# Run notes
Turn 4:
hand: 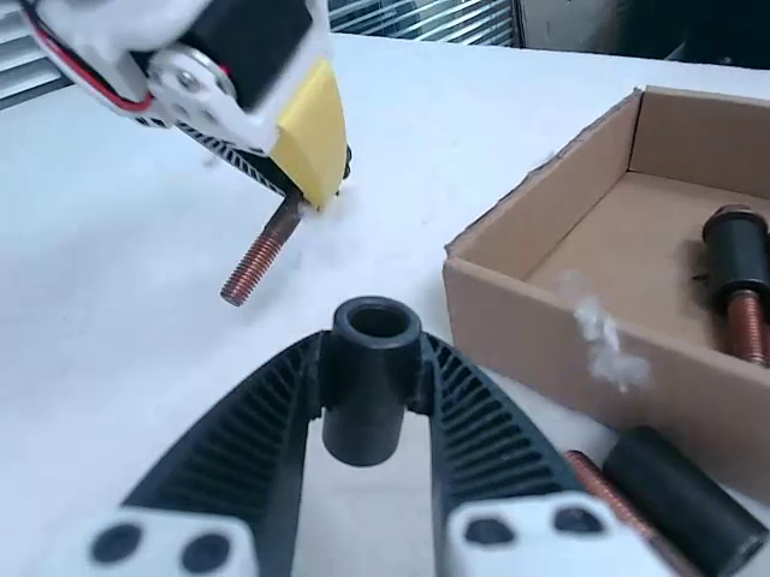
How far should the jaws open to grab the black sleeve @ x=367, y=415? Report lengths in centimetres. Around 2.2 cm across.
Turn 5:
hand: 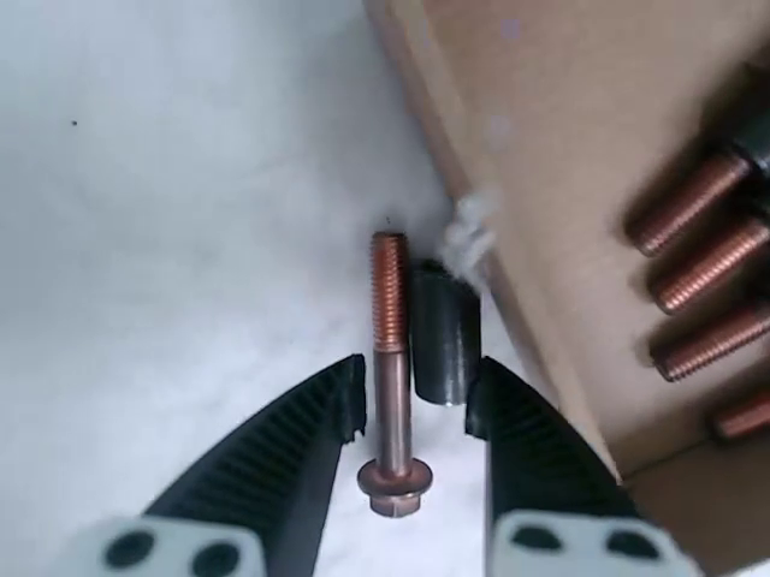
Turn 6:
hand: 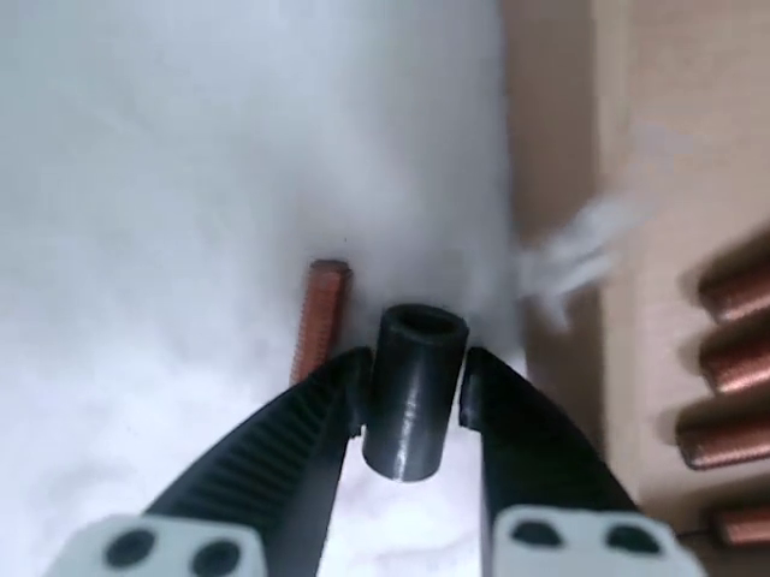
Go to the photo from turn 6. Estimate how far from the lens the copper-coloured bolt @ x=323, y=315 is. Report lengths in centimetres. Maybe 11.5 cm.
